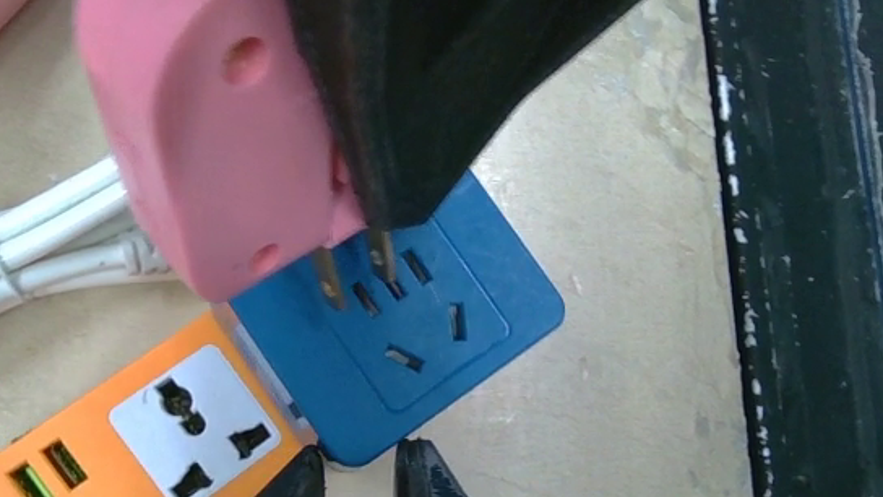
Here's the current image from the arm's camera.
If a plate must go to the right of both the blue socket block seen at (379, 359) and the orange power strip in the image, which one must it go beside, the orange power strip or the blue socket block seen at (379, 359)? Answer in JSON.
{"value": "the blue socket block"}
Is it accurate to tell a viewer of this photo that the orange power strip sits on the right side of the blue socket block seen at (379, 359)? Answer in JSON.
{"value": "no"}
